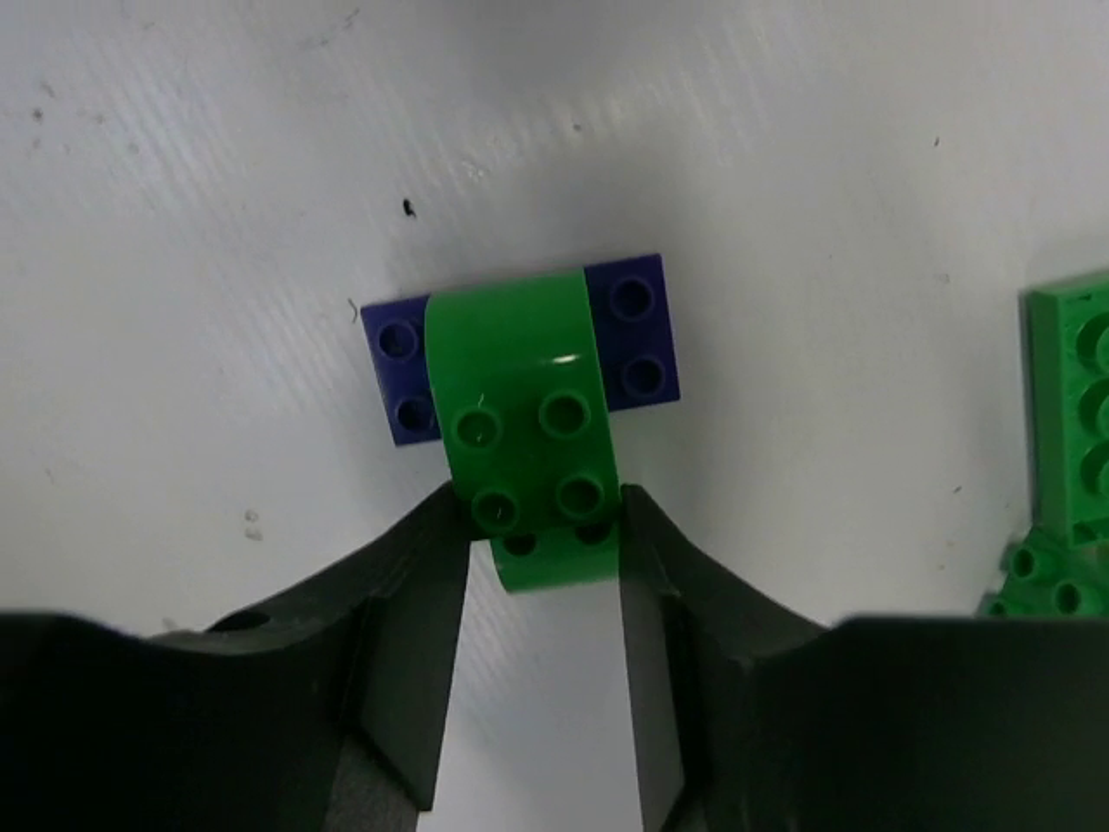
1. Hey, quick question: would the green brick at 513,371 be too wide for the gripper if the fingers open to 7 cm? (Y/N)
N.
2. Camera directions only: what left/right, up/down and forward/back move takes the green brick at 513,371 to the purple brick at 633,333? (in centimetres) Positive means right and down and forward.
(2.3, -0.9, 1.7)
